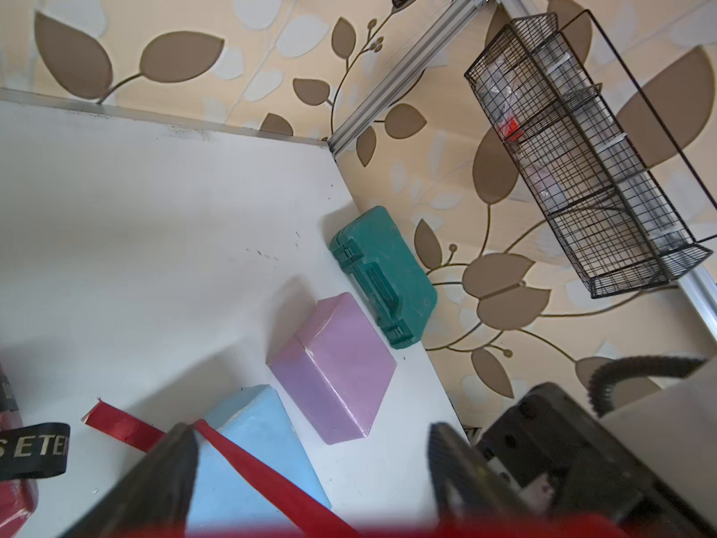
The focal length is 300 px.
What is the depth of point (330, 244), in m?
0.586
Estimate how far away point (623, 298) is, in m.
0.499
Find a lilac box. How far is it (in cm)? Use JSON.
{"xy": [334, 365], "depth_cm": 36.9}
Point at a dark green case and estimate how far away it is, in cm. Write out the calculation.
Location: (369, 249)
Edge pixels: (352, 221), (422, 331)
Apparent size = sqrt((422 - 352)^2 + (331 - 221)^2) = 130 px
Actual size: about 23.8 cm
Distance from the camera = focal length * actual size / apparent size = 300 * 23.8 / 130 = 54.9 cm
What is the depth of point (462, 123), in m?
0.607
